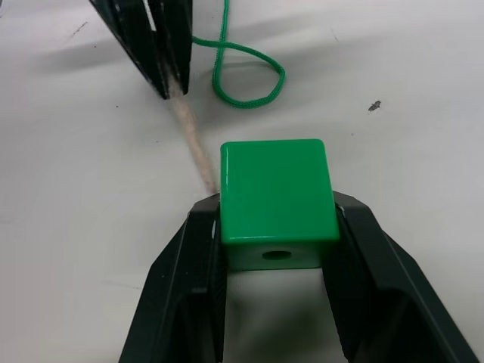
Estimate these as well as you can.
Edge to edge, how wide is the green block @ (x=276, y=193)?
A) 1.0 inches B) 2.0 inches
A)
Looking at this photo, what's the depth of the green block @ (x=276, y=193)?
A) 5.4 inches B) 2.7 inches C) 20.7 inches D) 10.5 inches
B)
